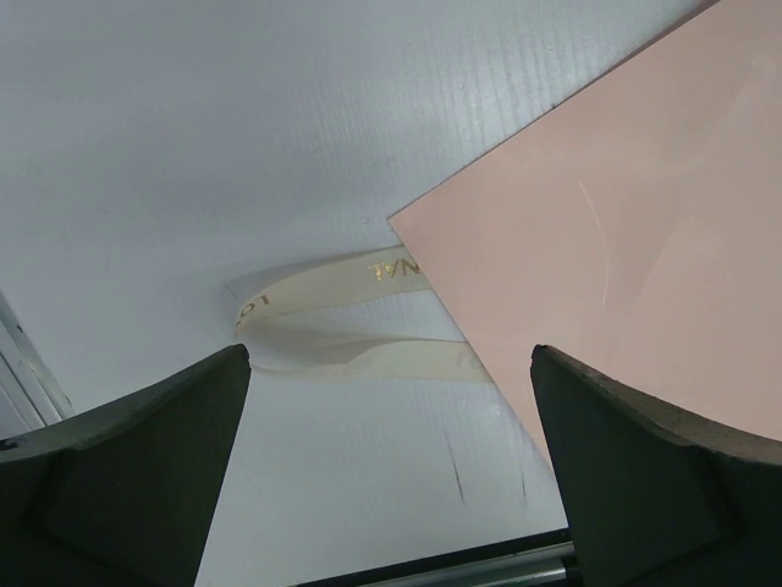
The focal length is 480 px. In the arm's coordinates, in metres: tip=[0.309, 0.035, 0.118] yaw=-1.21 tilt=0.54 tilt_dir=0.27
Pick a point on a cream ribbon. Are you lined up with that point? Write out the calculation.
Cream ribbon: at (331, 275)
Spot straight below the gripper: (379, 264)
Offset right in the image ≈ -0.025 m
Offset up in the image ≈ -0.006 m
Image right, in the arm's axes = (cos(yaw), sin(yaw)) = (cos(-1.21), sin(-1.21)) = (0.353, -0.936)
Image up, in the arm's axes = (-sin(yaw), cos(yaw)) = (0.936, 0.353)
Move = offset right × image right + offset up × image up = -0.025 × (0.353, -0.936) + (-0.006) × (0.936, 0.353) = (-0.014, 0.021) m
New position = tip + move = (0.309, 0.035) + (-0.014, 0.021) = (0.295, 0.056) m
Distance to move = √((-0.014)² + 0.021²) = 0.025 m
Lined up (within 0.02 m)? 0.025 ≥ 0.02, so no
